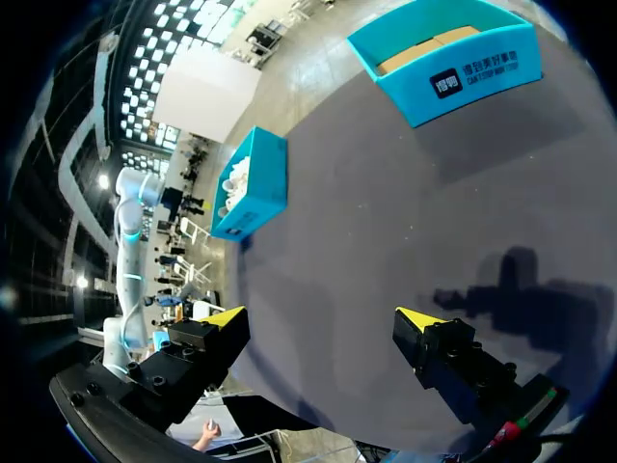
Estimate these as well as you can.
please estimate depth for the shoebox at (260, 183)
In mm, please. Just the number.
557

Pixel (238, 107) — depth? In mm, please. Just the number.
4575

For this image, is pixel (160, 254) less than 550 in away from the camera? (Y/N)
Y

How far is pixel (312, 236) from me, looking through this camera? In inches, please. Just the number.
19.6

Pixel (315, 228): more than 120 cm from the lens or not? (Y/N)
N

